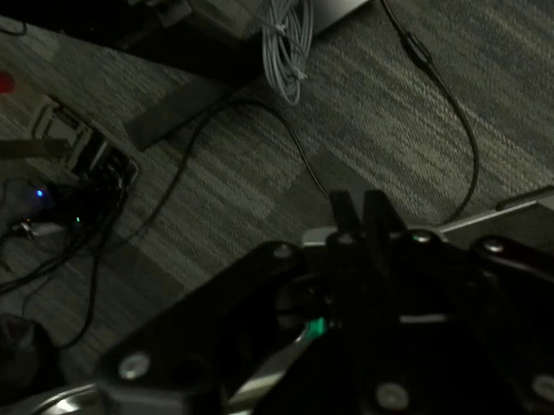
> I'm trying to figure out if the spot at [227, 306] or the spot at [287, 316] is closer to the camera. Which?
spot at [227, 306]
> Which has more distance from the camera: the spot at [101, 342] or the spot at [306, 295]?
spot at [101, 342]
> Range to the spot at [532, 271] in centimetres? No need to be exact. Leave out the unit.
11
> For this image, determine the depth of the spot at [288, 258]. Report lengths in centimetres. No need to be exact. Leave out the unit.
12
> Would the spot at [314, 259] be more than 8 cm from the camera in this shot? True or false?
true
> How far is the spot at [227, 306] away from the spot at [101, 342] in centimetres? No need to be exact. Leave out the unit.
139
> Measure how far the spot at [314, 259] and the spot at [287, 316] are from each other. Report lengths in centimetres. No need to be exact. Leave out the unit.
2
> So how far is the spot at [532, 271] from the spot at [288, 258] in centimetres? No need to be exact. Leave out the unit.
6
